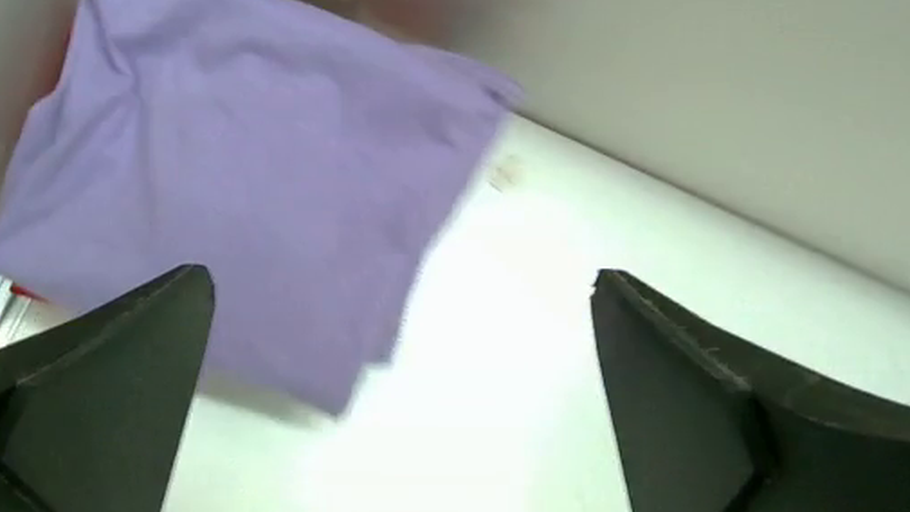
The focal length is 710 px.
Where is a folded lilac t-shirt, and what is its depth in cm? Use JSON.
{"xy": [240, 179], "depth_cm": 40.4}
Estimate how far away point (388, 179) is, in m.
0.420
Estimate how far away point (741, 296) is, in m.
0.580
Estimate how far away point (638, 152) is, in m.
0.578
